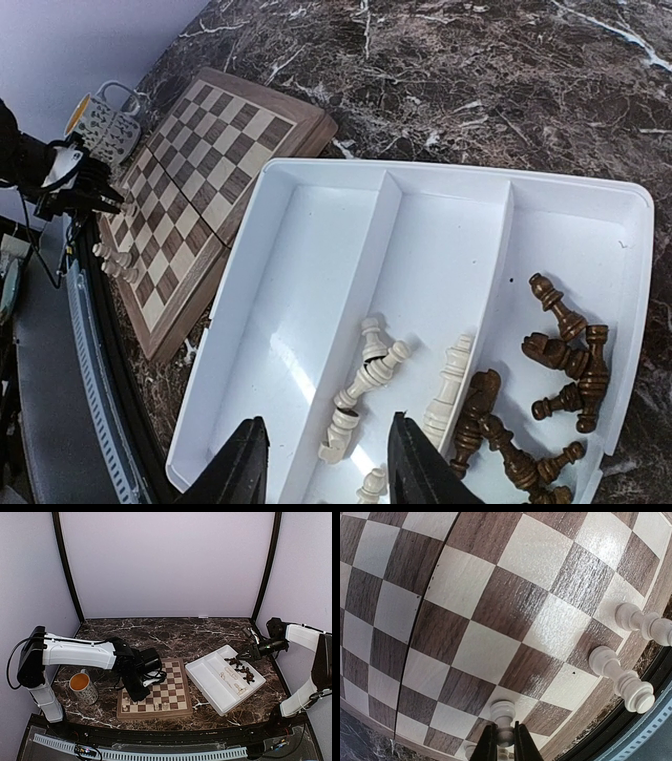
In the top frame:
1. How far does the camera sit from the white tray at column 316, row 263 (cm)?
27.0 cm, roughly.
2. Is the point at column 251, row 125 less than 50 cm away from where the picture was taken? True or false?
true
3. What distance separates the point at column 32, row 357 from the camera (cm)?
Estimated at 57.0 cm.
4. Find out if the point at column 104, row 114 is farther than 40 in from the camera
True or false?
false
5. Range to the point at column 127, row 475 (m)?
Depth: 0.311 m.
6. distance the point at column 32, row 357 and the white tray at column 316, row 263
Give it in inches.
Straight line: 28.5 in.
